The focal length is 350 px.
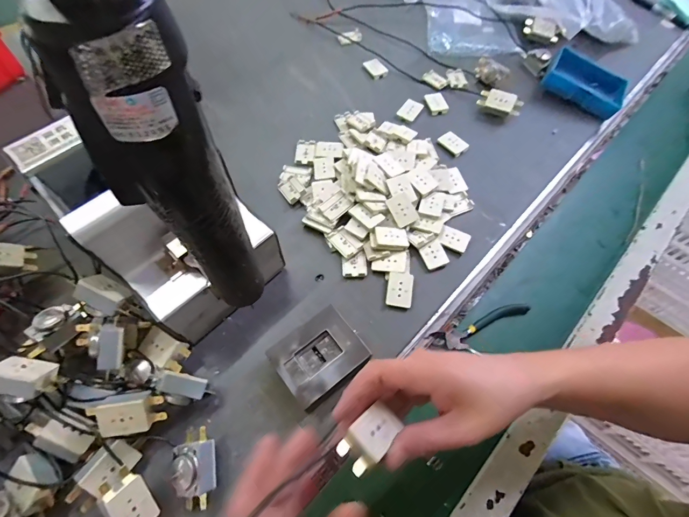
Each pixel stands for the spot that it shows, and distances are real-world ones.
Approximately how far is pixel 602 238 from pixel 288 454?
476 mm

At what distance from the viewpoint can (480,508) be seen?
12.77 inches

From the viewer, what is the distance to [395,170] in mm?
431

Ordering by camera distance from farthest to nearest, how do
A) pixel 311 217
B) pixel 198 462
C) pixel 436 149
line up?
pixel 436 149 > pixel 311 217 > pixel 198 462

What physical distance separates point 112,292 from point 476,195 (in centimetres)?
41.2

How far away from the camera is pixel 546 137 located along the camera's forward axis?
0.490m

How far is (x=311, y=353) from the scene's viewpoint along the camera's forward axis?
0.340 m

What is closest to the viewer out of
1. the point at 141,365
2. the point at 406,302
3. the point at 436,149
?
the point at 141,365

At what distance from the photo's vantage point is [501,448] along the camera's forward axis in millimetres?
347

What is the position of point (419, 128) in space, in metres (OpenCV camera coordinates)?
(0.107, -0.186, 0.497)

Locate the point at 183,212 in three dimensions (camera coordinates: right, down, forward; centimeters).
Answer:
(-7.6, -2.2, 16.3)

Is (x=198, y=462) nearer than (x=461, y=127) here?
Yes

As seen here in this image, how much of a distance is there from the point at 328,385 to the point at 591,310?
0.330m

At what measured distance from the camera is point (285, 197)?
0.436m

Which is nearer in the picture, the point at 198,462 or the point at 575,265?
the point at 198,462

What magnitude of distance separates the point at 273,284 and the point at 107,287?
0.154 m

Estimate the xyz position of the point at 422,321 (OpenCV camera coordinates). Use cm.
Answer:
(8.4, 6.8, 37.3)

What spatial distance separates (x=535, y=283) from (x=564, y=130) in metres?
0.236

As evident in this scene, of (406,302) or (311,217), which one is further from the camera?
(311,217)

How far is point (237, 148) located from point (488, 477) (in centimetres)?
47.7

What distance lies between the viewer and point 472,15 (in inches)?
23.66

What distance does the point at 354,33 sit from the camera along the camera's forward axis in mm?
575

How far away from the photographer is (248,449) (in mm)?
314
